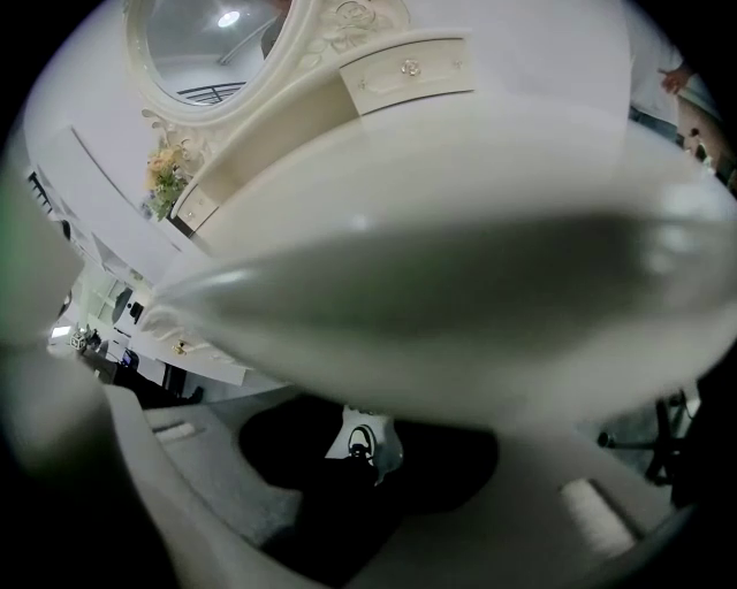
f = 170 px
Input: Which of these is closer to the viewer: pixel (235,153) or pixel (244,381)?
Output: Pixel (235,153), it seems.
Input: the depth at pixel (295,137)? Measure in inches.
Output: That's 10.8in.
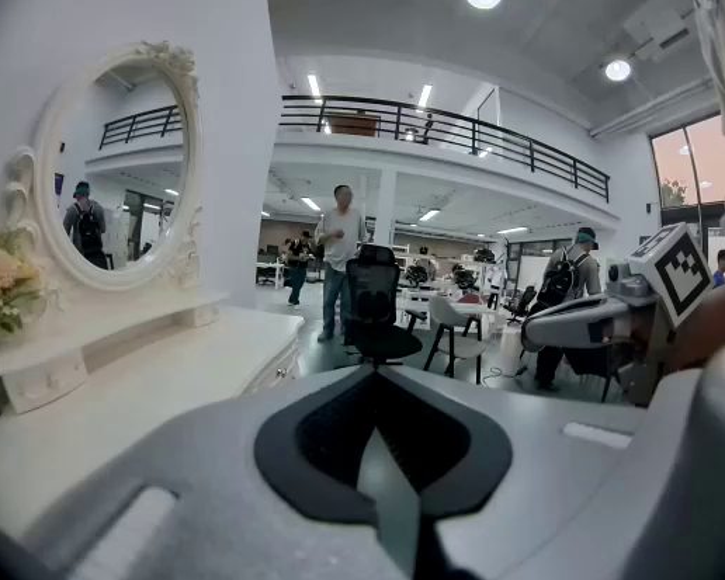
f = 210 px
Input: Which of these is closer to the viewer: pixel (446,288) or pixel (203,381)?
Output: Pixel (203,381), it seems.
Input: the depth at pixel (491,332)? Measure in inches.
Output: That's 136.3in.
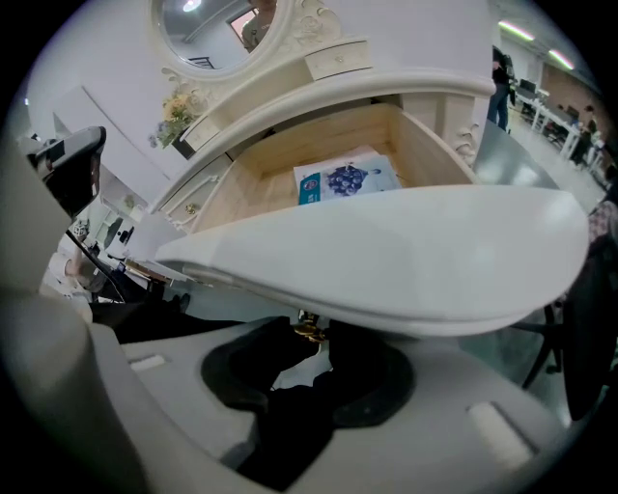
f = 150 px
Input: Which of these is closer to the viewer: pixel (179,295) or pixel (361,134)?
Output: Pixel (361,134), it seems.
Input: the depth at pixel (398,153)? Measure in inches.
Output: That's 8.3in.
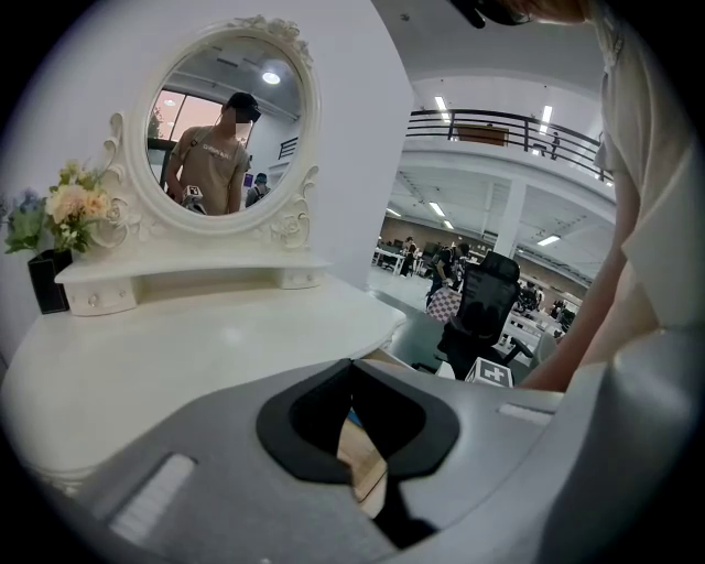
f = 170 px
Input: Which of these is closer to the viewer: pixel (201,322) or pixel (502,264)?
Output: Pixel (201,322), it seems.
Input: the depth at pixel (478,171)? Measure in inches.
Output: That's 79.7in.
